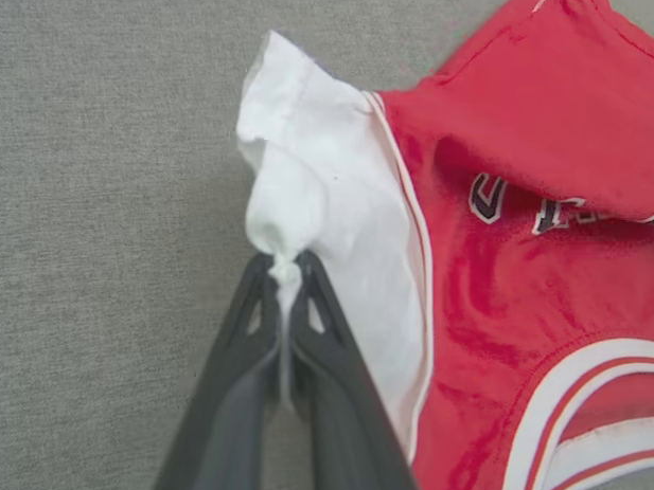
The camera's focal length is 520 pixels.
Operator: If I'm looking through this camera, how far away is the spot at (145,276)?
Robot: 0.200 meters
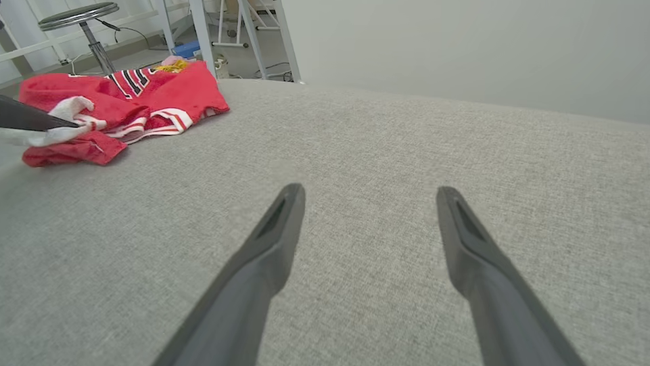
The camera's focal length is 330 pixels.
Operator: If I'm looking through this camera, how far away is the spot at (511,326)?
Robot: 0.062 meters
